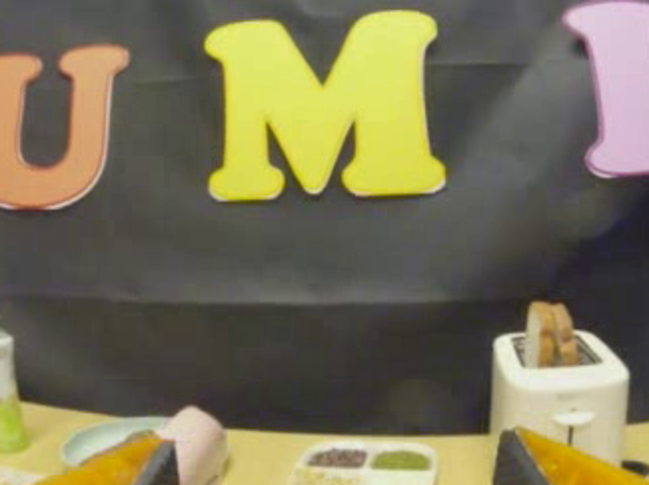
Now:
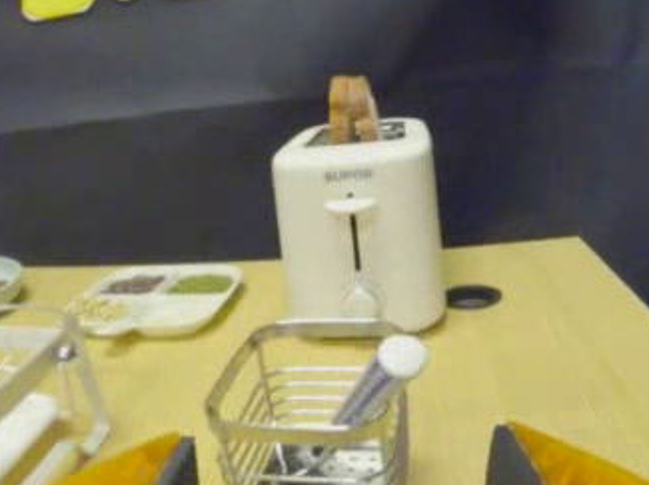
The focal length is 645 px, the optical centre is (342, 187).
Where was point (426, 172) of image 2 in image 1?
[625, 392]
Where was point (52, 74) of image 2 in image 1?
[234, 252]
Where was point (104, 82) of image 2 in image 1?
[286, 267]
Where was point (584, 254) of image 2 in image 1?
out of view
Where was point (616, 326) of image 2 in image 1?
out of view
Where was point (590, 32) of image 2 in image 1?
out of view
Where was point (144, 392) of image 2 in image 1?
out of view
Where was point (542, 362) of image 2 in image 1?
out of view
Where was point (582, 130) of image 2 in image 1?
out of view
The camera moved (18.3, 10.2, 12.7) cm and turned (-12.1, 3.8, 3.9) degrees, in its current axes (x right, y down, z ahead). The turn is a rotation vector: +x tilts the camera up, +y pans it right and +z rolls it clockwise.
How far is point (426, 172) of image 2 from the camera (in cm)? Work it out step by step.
In image 1: (625, 392)
Lens distortion: too large to triangulate
Depth ≈ 47.6 cm
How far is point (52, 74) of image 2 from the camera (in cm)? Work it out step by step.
In image 1: (234, 252)
Lens distortion: too large to triangulate
Depth ≈ 79.9 cm
